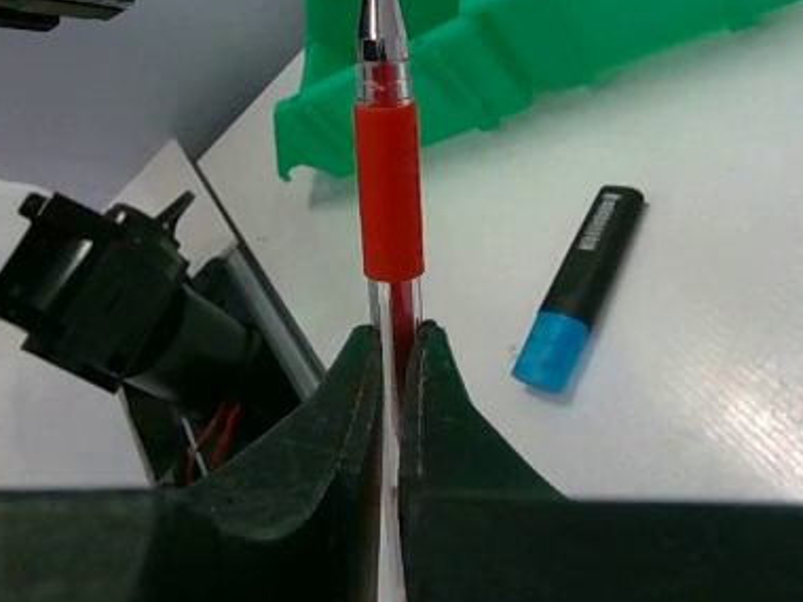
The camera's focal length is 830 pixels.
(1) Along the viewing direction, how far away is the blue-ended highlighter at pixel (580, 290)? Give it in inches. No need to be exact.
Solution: Maybe 15 inches.
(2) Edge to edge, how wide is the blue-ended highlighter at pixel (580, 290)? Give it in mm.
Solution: It's about 25 millimetres across.
